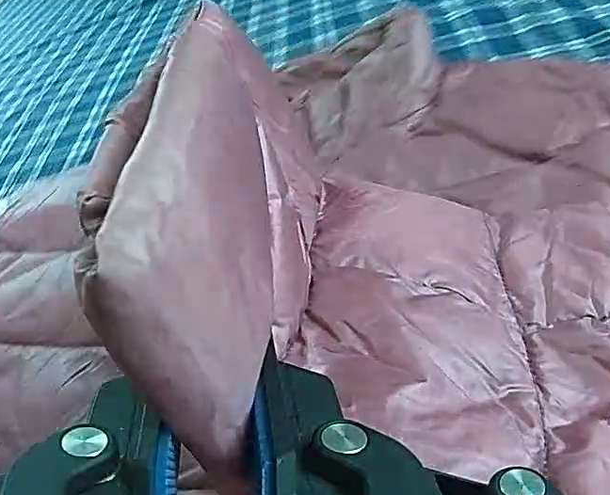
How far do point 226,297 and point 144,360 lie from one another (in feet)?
0.07

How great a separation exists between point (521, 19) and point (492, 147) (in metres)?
0.16

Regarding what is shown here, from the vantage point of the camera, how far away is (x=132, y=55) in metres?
0.54

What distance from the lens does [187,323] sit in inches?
3.28

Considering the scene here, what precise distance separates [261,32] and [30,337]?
331 mm

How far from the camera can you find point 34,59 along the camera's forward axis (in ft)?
2.13

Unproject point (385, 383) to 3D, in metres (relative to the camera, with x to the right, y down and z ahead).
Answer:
(0.024, 0.039, 0.164)

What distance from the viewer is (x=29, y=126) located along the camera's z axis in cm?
49.2

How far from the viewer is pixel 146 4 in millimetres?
656

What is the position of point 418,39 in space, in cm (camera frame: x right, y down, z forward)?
(6.8, -11.7, 31.4)

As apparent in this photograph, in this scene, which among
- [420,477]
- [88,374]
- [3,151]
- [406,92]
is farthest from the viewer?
[3,151]

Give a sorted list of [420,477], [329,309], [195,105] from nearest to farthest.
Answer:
1. [420,477]
2. [195,105]
3. [329,309]

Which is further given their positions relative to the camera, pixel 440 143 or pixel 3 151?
pixel 3 151

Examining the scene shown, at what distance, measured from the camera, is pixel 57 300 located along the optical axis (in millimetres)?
262

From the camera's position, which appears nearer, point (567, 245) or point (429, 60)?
point (567, 245)

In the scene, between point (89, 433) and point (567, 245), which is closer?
point (89, 433)

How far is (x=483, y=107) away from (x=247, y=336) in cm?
22.6

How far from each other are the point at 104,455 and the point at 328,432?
3.2 centimetres

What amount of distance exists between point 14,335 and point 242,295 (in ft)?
0.65

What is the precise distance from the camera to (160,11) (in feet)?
2.03

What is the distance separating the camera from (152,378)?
3.16 inches

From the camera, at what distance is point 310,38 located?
0.43 m

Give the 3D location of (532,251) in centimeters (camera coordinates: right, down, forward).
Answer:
(8.8, 0.3, 21.1)
